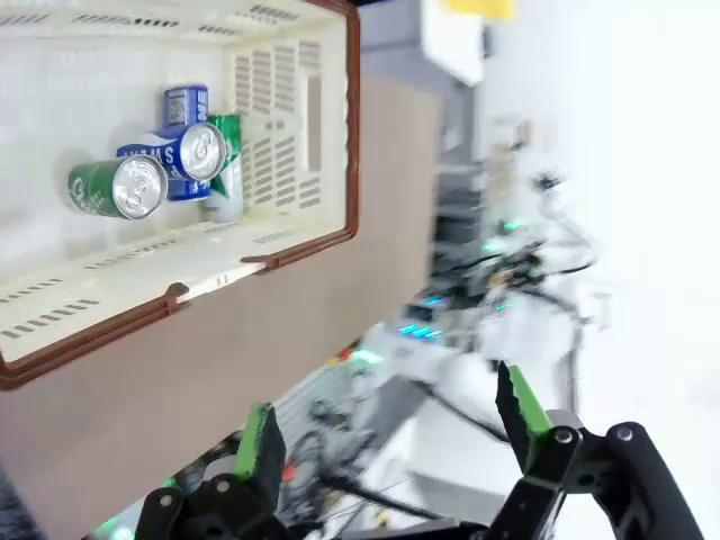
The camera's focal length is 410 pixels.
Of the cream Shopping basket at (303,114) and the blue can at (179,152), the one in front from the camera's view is the blue can.
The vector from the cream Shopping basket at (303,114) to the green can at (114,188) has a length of 0.23 meters.
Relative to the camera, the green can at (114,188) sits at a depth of 0.26 meters.
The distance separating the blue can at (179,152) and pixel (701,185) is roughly 4.75 meters.
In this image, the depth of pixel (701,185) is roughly 3.15 meters.
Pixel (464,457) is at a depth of 3.66 meters.
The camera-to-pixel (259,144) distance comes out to 0.47 meters.
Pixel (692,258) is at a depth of 3.40 meters.
